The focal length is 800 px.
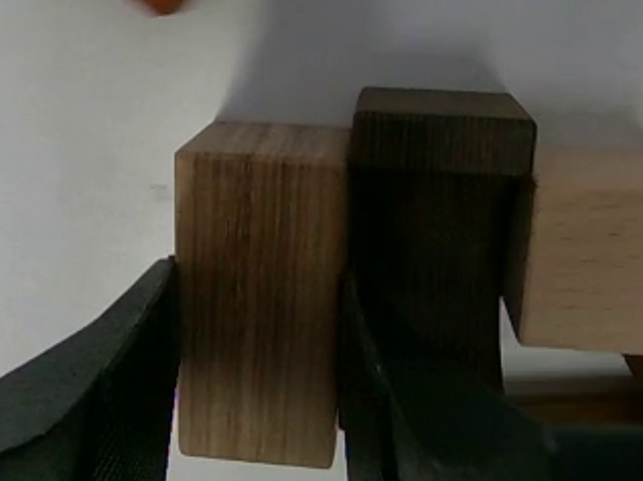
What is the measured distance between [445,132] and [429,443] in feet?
0.238

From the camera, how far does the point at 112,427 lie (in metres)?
0.094

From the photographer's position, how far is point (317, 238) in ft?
0.446

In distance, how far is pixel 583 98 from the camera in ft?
0.499

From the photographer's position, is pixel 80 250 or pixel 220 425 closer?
pixel 220 425

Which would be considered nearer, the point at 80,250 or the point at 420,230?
the point at 420,230

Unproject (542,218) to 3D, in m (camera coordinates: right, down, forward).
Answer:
(0.036, -0.004, 0.130)

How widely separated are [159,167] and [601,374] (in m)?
0.102

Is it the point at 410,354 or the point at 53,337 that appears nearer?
the point at 410,354

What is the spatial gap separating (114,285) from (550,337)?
0.093 metres

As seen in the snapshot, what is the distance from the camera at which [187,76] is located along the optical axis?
0.158m

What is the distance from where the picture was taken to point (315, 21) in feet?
0.499

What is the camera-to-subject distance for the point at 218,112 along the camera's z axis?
6.30 inches

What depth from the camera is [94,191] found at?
0.552 feet

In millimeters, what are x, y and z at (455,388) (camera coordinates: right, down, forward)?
(15, 16, 90)

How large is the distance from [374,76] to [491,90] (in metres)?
0.023

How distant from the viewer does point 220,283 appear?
0.460 feet

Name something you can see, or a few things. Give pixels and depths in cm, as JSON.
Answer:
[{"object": "tan block", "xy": [256, 201], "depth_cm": 13.5}, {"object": "pale block", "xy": [617, 252], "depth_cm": 13.0}, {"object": "dark brown block", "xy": [443, 171], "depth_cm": 13.4}]
